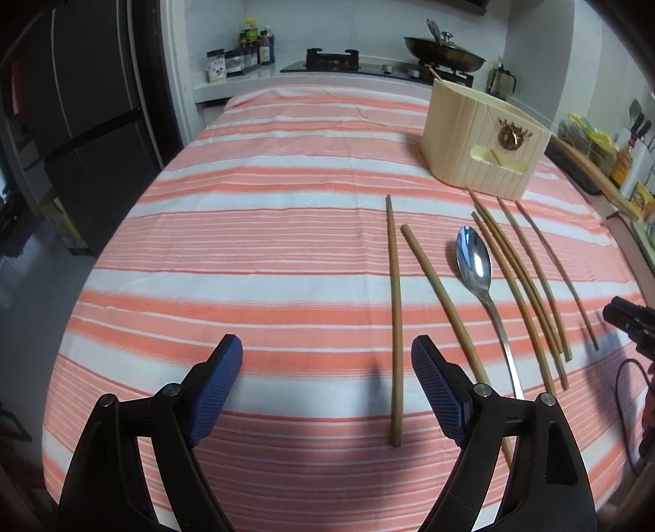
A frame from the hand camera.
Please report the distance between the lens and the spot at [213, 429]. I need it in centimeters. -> 12.1
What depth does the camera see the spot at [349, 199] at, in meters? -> 0.256
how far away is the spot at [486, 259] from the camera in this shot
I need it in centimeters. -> 19.0
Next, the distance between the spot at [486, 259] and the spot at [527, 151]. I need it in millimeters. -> 188
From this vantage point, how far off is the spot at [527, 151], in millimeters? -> 219
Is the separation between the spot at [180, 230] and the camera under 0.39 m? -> yes
